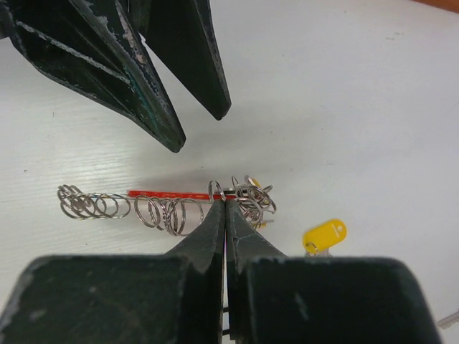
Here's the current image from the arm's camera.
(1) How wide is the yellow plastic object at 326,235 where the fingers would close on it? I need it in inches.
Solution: ~0.9 inches
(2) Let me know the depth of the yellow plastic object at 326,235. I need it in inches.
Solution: ~10.7 inches
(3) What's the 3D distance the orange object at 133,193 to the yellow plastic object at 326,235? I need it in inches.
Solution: ~7.4 inches
